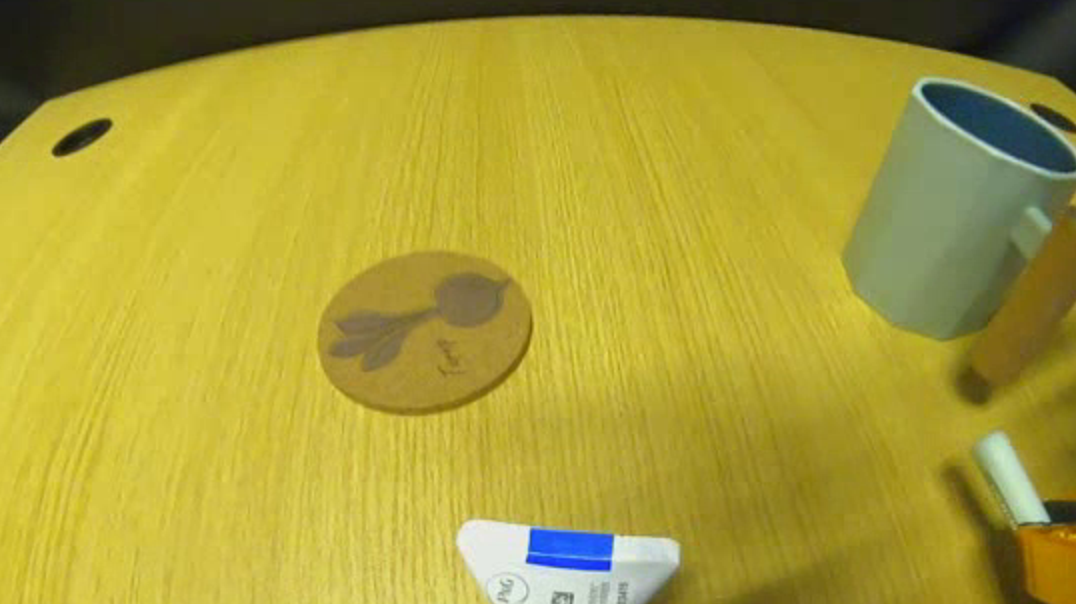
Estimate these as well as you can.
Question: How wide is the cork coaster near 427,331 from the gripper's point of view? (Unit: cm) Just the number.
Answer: 7.5

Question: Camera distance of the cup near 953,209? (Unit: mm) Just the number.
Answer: 173

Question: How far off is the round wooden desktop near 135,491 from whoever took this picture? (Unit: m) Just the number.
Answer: 0.174

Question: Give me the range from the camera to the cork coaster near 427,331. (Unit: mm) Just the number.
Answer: 213

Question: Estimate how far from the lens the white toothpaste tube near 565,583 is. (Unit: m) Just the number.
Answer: 0.130

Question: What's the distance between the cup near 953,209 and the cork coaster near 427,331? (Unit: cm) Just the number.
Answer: 18.2

